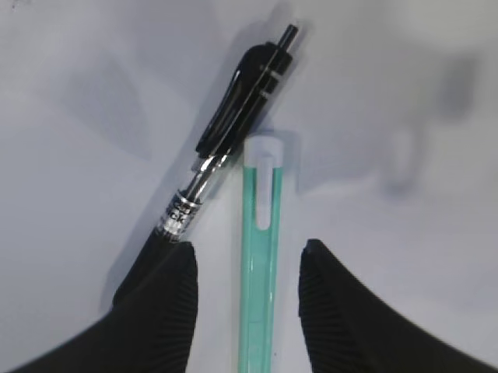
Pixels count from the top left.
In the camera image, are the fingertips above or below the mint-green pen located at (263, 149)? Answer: below
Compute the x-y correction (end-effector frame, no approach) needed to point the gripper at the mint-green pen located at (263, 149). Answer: right 0.3 inches, then up 0.9 inches
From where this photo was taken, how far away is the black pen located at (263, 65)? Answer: about 5.3 inches
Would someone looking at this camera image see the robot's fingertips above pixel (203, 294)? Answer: yes
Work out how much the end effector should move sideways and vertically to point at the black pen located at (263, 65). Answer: right 0.3 inches, then up 2.0 inches
